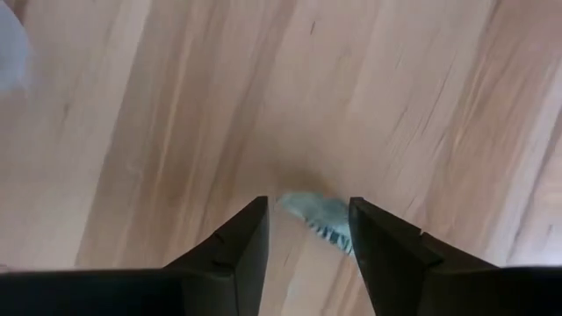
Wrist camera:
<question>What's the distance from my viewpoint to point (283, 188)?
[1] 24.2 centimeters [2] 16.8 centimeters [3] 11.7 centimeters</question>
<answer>[3]</answer>
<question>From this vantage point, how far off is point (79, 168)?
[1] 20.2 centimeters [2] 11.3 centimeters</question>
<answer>[2]</answer>
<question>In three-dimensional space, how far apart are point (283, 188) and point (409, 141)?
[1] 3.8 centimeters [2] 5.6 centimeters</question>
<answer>[2]</answer>
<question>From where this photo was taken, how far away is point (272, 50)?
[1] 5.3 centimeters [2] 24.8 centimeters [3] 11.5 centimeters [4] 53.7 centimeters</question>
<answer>[3]</answer>
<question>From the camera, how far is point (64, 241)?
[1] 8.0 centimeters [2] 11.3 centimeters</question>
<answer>[2]</answer>
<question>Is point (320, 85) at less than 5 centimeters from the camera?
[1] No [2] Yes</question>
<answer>[1]</answer>
